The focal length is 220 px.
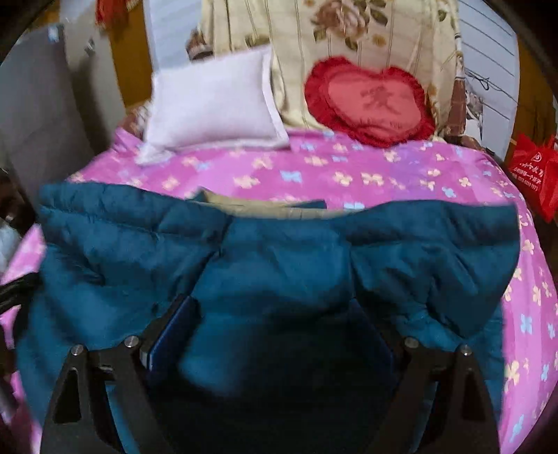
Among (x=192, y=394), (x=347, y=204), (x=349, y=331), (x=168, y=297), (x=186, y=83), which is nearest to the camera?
(x=192, y=394)

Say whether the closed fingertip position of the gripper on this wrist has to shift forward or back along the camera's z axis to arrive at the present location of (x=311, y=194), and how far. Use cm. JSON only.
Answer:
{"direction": "forward", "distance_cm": 19.7}

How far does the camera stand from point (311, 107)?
605 millimetres

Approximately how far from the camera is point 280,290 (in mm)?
119

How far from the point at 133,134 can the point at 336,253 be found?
0.84 meters

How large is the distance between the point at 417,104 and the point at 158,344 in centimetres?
85.0

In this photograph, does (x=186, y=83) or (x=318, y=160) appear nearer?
(x=318, y=160)

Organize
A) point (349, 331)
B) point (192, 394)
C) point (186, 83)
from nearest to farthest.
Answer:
point (192, 394), point (349, 331), point (186, 83)

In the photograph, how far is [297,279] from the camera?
0.405 ft

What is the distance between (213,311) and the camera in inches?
4.53

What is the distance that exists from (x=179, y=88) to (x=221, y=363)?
68.4 centimetres

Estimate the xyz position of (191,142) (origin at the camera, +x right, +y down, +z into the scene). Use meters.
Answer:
(-0.203, -0.251, 0.495)

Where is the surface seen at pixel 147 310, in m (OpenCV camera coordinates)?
(-0.078, 0.046, 0.115)

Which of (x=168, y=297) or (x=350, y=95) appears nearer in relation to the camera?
(x=168, y=297)

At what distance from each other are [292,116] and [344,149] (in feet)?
0.74

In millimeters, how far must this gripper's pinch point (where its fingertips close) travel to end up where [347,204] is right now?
227

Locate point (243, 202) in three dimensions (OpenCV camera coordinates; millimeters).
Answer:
(-38, -53, 308)

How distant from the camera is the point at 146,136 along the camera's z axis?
0.51 meters

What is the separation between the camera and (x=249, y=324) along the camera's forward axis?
0.11 m

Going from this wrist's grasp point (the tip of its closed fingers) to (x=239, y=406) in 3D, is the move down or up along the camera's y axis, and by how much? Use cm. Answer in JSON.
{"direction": "down", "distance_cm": 3.3}

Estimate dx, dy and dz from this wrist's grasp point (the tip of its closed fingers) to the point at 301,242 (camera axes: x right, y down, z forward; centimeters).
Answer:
(2.1, -3.3, 1.8)

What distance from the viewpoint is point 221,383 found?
0.08 m

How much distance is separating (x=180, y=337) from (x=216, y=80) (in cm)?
63.2

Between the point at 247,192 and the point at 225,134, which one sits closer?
the point at 247,192

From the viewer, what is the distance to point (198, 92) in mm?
471

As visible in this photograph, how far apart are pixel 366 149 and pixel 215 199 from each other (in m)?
0.44

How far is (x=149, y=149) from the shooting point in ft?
1.62
